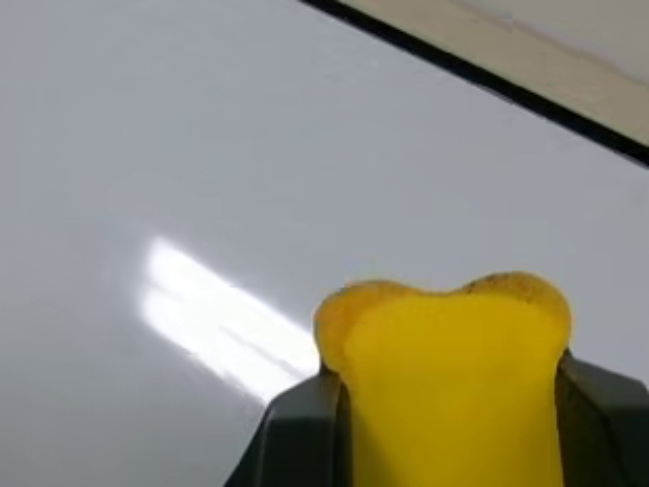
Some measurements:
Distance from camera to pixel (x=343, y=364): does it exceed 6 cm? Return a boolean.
True
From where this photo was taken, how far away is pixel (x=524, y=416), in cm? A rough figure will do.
Pixel (x=524, y=416) sits about 9 cm away.
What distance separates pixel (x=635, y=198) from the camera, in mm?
About 168 mm from the camera.
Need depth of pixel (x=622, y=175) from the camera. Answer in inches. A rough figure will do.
7 in, roughly.
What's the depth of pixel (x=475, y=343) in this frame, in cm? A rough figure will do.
Looks like 10 cm.
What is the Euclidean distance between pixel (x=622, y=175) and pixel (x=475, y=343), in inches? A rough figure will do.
roughly 4 in
